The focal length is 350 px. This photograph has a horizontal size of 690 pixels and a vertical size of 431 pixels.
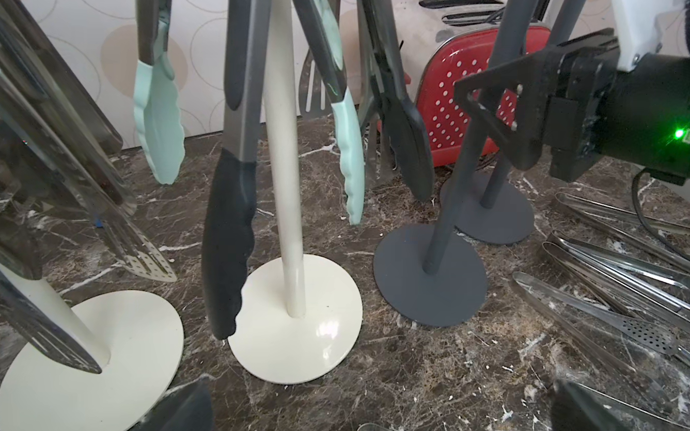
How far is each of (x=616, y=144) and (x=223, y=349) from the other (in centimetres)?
35.8

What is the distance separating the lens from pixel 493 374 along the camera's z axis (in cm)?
33.8

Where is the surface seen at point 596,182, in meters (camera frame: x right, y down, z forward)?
(0.424, -0.051, 0.541)

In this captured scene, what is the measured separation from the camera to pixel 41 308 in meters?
0.194

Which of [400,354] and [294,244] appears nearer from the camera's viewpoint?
[294,244]

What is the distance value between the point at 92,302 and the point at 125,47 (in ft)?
1.064

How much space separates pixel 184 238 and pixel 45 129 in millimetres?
277

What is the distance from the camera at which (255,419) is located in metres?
0.315

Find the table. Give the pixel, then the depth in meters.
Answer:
[426, 407], 0.319 meters

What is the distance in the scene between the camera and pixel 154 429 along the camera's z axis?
0.082 meters

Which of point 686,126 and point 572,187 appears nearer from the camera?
point 686,126

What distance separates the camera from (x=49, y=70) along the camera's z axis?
8.14 inches

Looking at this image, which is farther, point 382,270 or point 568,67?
point 382,270

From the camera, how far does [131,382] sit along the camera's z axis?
0.332m

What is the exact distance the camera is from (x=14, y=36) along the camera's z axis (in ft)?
0.563

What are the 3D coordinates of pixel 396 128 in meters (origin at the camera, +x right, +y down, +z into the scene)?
(0.033, -0.051, 0.216)

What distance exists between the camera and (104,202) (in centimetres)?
21.3

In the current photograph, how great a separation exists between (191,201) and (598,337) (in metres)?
0.521
